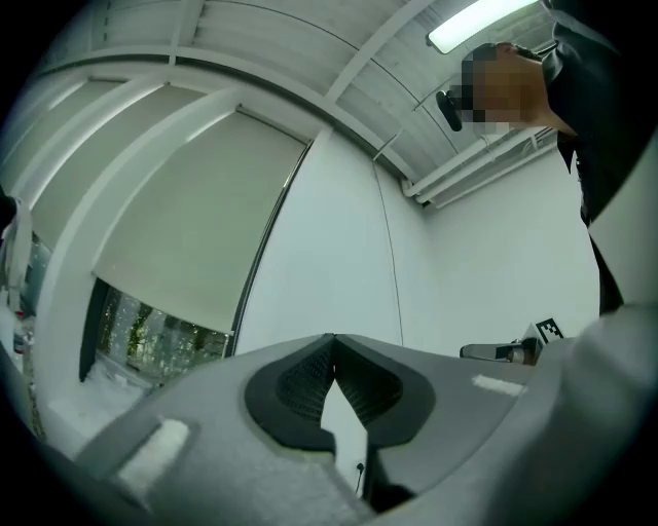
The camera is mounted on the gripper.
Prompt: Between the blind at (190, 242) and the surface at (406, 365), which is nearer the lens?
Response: the surface at (406, 365)

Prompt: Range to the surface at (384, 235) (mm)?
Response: 971 mm

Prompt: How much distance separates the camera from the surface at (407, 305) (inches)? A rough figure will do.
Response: 35 in

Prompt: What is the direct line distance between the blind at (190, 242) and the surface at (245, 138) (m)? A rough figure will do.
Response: 0.81 m

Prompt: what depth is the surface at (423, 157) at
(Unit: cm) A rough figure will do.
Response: 130 cm

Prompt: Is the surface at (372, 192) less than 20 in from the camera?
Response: no

